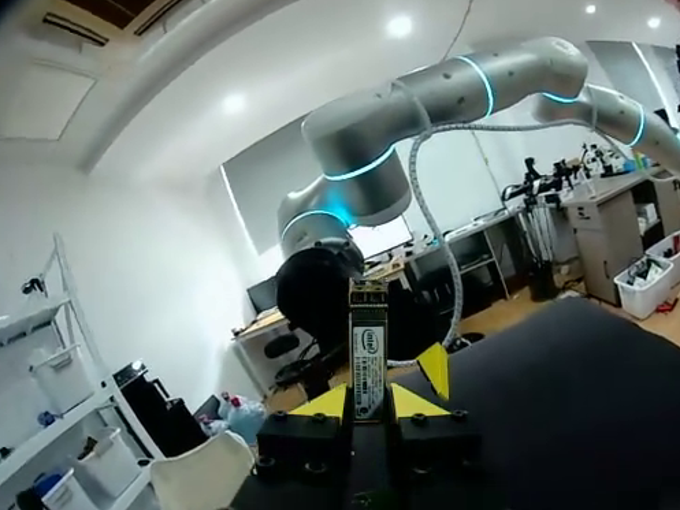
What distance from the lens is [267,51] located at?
1.706 m

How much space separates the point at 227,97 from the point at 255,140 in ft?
3.292

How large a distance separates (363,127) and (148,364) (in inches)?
86.64

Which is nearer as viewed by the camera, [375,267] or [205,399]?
[205,399]

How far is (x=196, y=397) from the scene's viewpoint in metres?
1.928

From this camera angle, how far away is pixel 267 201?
3155mm

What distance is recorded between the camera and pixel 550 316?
499 millimetres

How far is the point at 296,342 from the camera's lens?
2.262m

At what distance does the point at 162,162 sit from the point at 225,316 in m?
1.712

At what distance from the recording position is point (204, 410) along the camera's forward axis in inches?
72.72

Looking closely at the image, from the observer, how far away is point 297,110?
280.5cm

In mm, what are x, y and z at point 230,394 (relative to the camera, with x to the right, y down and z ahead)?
(-1041, 1254, 2297)

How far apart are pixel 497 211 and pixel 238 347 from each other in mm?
2965

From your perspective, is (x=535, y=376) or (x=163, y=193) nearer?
(x=535, y=376)

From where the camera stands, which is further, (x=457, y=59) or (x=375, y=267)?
(x=375, y=267)

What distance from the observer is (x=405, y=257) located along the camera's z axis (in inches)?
96.86

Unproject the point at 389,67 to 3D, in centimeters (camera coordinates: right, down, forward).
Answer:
(46.0, -198.6, 253.4)

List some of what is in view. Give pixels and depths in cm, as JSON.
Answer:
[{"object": "module", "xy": [368, 341], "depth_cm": 11.0}]
